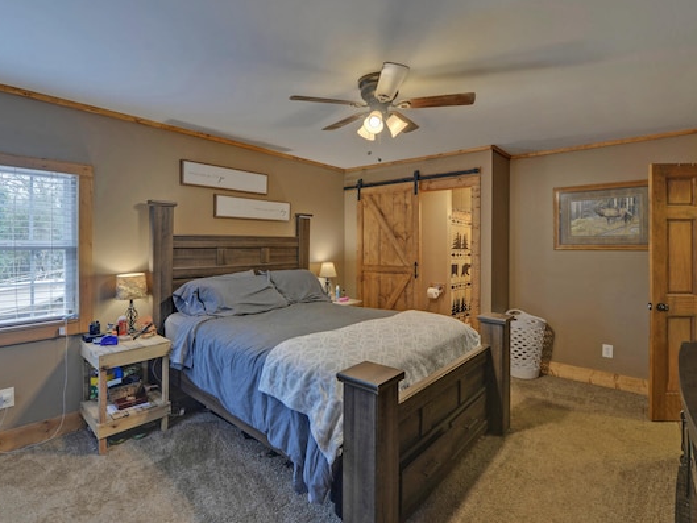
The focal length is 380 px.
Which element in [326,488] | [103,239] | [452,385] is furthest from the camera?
[103,239]

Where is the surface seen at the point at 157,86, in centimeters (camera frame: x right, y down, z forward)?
(-132, -121, 259)

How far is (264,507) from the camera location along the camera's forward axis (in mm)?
2039

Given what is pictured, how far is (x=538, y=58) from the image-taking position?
221cm

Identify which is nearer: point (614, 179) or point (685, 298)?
point (685, 298)

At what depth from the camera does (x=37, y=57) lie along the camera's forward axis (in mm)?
2174

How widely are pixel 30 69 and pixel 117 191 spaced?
101 cm

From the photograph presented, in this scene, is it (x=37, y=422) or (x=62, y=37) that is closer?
(x=62, y=37)

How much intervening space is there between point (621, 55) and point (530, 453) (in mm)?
2524

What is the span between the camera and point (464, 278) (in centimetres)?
586

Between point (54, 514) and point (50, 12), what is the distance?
252cm

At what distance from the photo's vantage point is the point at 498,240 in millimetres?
4307

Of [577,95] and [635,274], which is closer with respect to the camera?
[577,95]

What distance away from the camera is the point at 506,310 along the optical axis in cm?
451

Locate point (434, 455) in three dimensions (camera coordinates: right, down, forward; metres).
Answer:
(0.48, 1.08, 2.12)

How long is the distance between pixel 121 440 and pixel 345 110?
2.99 m

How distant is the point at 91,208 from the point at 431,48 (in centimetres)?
274

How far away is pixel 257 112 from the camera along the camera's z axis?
10.2ft

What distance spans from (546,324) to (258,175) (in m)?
3.62

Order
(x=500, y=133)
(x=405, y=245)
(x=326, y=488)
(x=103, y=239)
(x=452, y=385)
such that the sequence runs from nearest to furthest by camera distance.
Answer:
1. (x=326, y=488)
2. (x=452, y=385)
3. (x=103, y=239)
4. (x=500, y=133)
5. (x=405, y=245)

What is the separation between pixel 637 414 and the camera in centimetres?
323

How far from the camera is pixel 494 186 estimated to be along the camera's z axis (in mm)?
4191

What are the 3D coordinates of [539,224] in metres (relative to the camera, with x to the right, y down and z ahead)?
(2.17, -0.42, 4.35)
